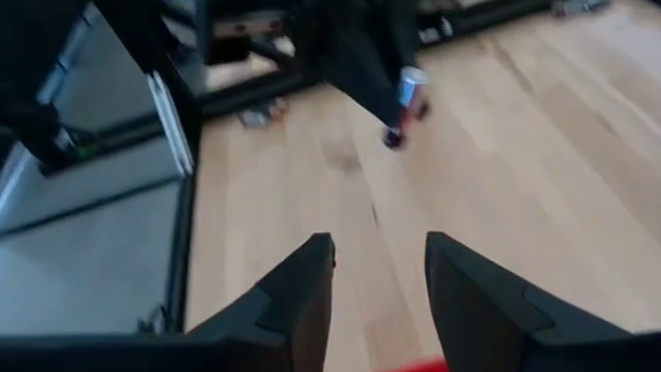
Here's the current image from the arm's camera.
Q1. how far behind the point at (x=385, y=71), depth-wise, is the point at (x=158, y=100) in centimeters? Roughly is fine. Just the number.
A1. 39

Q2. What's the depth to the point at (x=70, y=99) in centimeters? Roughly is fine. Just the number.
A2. 297

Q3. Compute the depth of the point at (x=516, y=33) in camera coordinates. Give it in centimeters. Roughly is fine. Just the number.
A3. 62

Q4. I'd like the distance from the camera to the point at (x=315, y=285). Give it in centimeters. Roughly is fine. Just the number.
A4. 7

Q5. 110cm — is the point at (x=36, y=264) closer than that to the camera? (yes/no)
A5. No.

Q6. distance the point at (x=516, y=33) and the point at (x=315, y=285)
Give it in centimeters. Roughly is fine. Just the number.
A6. 68

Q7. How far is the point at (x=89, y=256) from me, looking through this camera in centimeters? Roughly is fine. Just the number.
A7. 181

